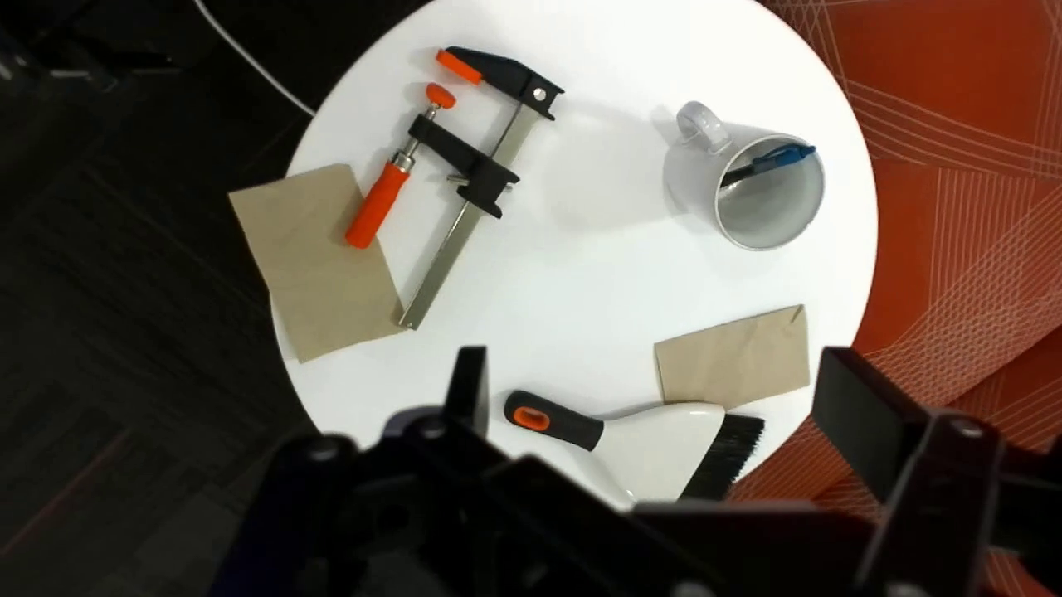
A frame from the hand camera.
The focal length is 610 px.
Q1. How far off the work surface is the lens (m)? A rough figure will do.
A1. 0.54 meters.

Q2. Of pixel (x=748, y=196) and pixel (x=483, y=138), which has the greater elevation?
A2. Pixel (x=748, y=196).

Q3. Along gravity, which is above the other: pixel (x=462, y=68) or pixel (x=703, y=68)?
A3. Pixel (x=462, y=68).

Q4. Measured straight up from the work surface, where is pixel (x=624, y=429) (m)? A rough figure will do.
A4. 0.02 meters.

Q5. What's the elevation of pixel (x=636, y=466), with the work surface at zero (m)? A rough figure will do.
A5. 0.02 meters.

